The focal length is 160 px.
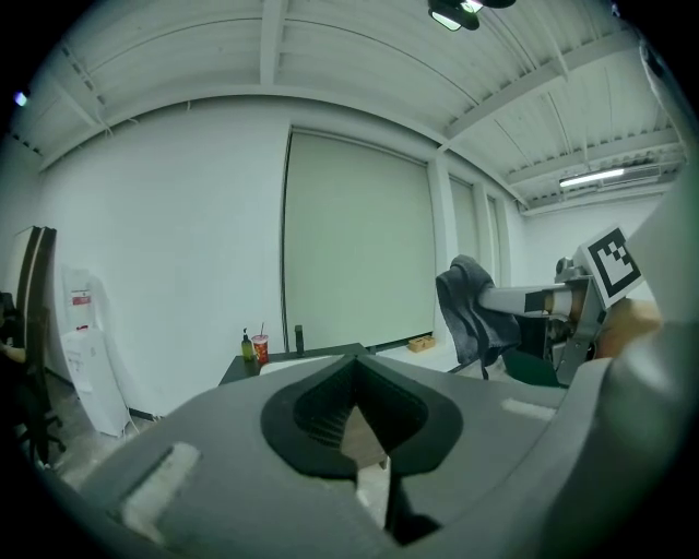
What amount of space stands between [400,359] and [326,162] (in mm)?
1892

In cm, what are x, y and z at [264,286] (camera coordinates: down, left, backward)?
(6.4, 52.6, -95.1)

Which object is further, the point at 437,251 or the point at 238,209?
the point at 437,251

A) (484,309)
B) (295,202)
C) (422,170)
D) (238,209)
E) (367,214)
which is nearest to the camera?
(484,309)

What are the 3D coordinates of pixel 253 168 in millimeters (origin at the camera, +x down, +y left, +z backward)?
(-726, 644, -898)

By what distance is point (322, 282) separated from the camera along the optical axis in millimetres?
1294

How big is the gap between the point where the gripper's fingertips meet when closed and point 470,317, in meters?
0.147

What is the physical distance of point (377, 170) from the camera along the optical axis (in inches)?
56.24

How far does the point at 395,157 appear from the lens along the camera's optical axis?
150.0 cm

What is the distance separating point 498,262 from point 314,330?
310.3 centimetres

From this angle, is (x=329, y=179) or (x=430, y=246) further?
(x=430, y=246)

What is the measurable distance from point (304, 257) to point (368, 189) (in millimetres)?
850

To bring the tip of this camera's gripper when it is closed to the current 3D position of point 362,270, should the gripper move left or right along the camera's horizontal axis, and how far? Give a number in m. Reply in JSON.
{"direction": "right", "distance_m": 0.097}

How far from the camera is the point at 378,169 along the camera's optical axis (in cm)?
143.1

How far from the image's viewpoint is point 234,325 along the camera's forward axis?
87.6cm

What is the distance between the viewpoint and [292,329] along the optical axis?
1.220 meters

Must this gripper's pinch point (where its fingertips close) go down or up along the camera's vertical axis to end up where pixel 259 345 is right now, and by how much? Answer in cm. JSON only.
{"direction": "down", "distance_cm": 31.5}

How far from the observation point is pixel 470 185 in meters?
1.958

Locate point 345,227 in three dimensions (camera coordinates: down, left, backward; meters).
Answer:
(-0.409, 0.034, -1.340)

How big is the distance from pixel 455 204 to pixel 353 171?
1433 millimetres

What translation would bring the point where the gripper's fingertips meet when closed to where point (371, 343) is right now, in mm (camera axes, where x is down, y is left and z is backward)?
(569, -197, -1341)

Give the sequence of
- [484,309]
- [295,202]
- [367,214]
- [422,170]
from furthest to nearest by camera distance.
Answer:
[422,170] > [367,214] > [295,202] > [484,309]

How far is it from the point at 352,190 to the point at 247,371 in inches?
59.16

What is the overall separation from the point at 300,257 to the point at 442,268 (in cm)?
138.9

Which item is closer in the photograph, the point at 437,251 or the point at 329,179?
the point at 329,179

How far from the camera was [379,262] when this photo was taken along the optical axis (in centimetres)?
145.4

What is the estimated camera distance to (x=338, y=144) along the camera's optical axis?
129.2 centimetres
